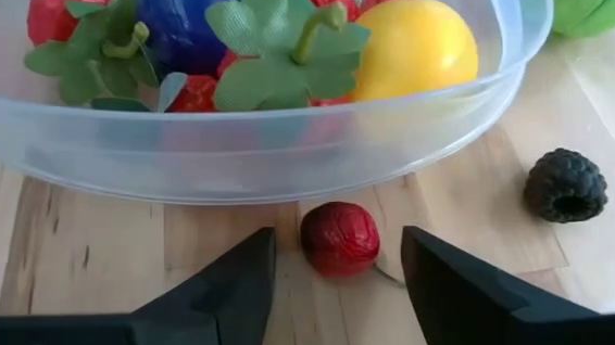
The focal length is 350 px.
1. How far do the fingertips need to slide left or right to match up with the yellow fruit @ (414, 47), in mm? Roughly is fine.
right 17 mm
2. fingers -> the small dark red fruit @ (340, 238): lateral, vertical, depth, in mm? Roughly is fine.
left 2 mm, up 7 mm, back 9 mm
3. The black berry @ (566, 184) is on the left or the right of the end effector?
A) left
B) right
B
